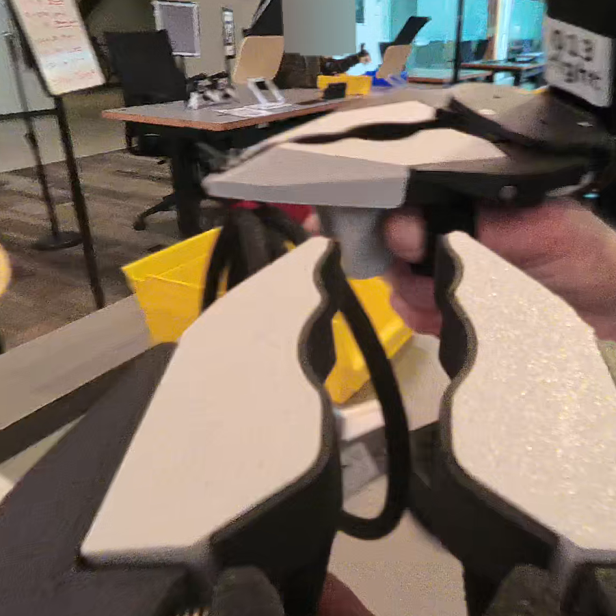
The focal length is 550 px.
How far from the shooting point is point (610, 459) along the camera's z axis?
68mm

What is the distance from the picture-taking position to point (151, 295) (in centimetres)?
64.5

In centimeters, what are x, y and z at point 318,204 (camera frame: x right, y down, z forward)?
(0.6, -3.8, 20.3)

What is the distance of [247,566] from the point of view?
0.069 m

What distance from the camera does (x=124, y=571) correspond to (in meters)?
0.066

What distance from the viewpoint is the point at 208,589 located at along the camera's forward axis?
0.219ft

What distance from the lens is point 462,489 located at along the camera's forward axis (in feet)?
0.223

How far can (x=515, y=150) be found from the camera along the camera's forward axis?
0.642 ft

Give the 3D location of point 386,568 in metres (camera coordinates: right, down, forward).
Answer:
(0.060, 0.185, 0.396)

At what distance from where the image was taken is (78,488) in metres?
0.075

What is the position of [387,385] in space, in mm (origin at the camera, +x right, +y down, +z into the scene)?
(28, 25, 178)

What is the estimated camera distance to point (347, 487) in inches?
18.05
